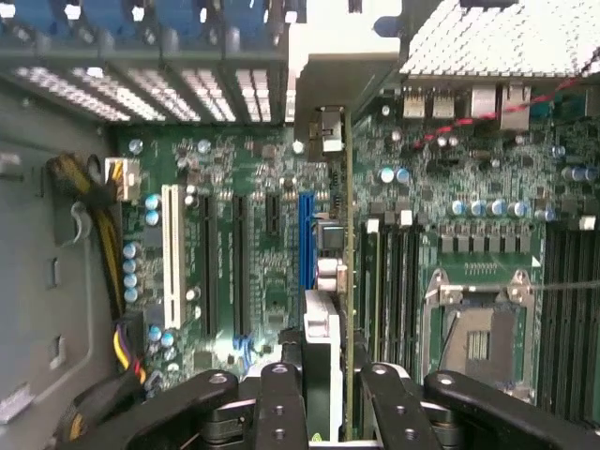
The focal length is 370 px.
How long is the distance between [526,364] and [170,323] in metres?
0.237

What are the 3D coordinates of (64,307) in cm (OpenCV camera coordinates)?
(-11.8, 3.9, 18.4)

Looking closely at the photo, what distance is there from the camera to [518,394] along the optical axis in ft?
0.810

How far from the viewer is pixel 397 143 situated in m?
0.235

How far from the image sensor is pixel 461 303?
0.795ft

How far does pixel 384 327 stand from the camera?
24.2cm

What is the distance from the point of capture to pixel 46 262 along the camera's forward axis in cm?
17.0

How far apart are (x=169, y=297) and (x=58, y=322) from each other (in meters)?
0.059

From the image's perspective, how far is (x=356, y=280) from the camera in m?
0.241

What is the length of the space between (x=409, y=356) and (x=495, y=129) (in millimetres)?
151

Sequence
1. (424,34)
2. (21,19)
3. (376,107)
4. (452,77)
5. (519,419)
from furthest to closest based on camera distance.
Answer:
(376,107) > (452,77) > (424,34) > (21,19) > (519,419)

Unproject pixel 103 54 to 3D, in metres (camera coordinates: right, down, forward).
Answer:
(-0.065, -0.058, 0.121)

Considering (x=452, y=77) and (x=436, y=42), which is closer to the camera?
(x=436, y=42)

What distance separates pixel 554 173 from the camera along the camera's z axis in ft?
0.793

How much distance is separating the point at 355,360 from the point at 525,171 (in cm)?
19.5

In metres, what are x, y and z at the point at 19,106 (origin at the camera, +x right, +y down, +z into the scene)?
(-0.116, -0.051, 0.151)

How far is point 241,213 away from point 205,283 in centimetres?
4.8

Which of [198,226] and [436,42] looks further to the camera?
[198,226]

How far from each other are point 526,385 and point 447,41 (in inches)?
8.95

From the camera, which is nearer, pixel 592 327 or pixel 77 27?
pixel 77 27

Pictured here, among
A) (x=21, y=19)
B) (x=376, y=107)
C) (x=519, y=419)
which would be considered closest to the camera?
(x=519, y=419)

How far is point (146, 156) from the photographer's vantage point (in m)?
0.229

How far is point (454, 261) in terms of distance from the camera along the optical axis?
0.243 metres
